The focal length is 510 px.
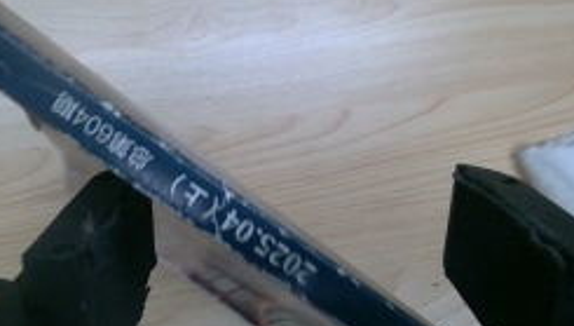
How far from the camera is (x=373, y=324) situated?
0.073 m

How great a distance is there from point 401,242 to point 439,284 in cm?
3.4

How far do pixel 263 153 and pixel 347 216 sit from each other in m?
0.061

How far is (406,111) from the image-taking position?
0.313m

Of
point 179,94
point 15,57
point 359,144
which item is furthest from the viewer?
point 359,144

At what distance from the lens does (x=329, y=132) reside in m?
0.297

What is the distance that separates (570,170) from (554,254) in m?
0.307

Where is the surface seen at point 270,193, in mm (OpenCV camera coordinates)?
(-10, 17, 283)

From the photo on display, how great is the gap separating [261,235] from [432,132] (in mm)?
264

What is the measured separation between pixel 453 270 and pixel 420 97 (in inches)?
9.05

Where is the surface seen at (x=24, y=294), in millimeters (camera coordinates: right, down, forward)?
(-35, 18, 66)

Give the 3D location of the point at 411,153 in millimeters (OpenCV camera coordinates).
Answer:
(74, -5, 311)

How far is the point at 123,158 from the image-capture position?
0.222 feet

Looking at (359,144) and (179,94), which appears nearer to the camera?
(179,94)

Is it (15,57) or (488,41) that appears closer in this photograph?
(15,57)

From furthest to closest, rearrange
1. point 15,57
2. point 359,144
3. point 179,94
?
1. point 359,144
2. point 179,94
3. point 15,57

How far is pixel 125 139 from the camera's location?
0.220 ft

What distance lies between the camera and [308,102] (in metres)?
0.296

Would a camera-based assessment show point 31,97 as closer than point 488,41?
Yes

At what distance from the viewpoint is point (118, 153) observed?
0.068 m

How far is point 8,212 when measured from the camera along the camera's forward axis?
0.244 m

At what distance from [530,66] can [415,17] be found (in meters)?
0.086

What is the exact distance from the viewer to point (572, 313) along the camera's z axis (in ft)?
0.233
